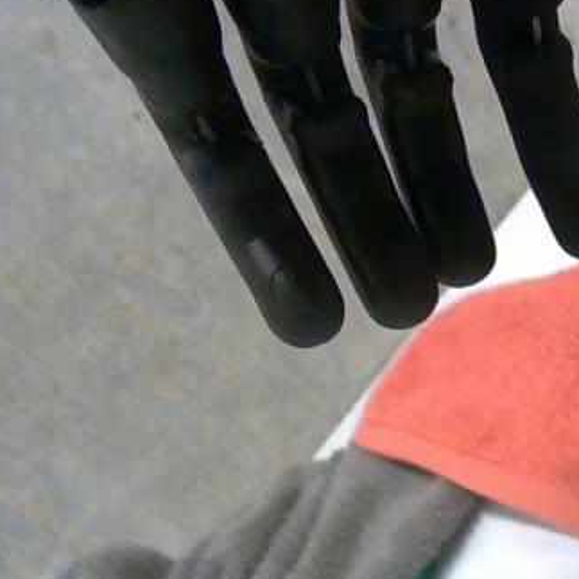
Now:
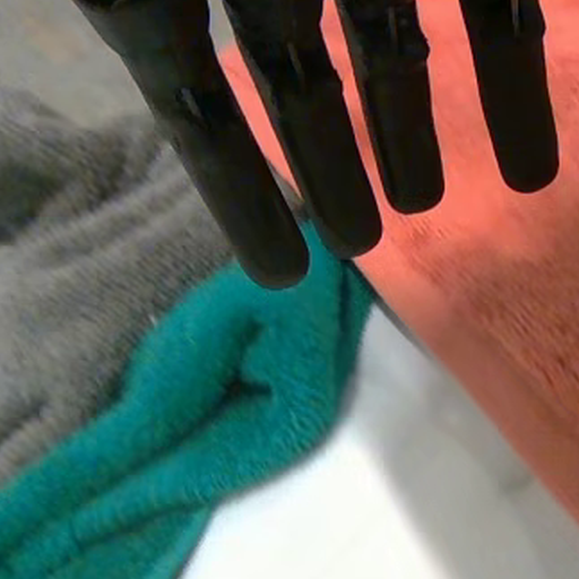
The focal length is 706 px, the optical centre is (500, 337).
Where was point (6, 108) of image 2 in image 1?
out of view
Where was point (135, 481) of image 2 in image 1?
out of view
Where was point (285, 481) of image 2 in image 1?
out of view
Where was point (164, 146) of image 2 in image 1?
out of view
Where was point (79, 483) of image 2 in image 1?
out of view
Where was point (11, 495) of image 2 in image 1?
out of view
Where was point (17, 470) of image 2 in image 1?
out of view
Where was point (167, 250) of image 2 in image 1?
out of view
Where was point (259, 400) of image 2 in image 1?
out of view
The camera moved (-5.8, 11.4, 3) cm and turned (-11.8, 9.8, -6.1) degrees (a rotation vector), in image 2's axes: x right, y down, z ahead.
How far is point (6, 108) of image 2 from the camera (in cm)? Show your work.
Same point in image 1: out of view, so can't triangulate
Depth ≈ 26.1 cm
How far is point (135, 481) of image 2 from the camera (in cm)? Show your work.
Same point in image 1: out of view, so can't triangulate
Depth ≈ 22.7 cm
